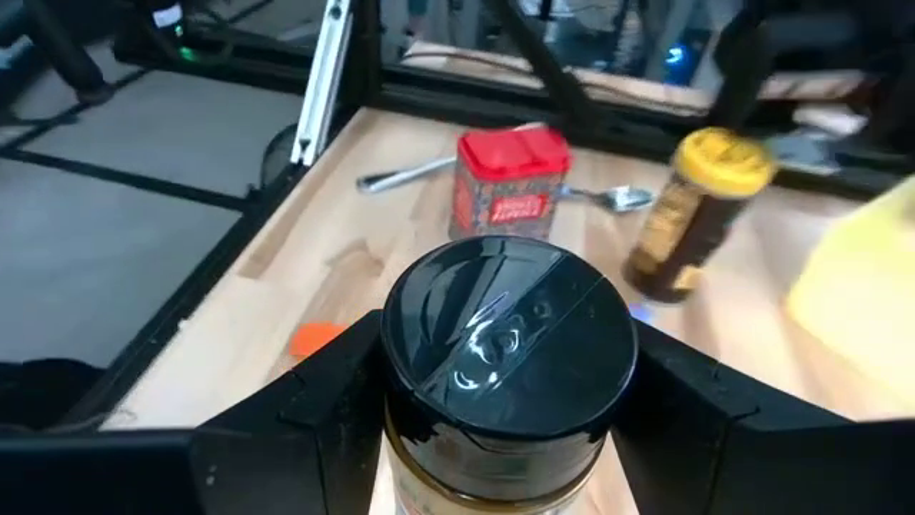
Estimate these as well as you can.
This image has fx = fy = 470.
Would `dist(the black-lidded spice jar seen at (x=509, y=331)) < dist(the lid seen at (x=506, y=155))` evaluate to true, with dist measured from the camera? yes
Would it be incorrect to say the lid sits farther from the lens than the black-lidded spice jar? no
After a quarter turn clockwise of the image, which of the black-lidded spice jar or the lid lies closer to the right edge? the lid
